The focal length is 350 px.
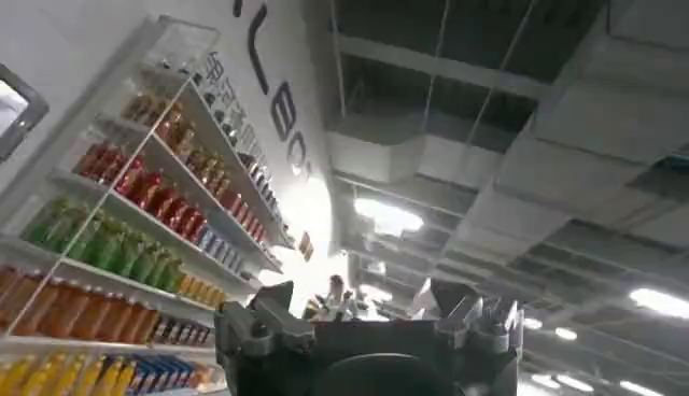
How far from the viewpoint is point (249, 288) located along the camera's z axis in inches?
120.43
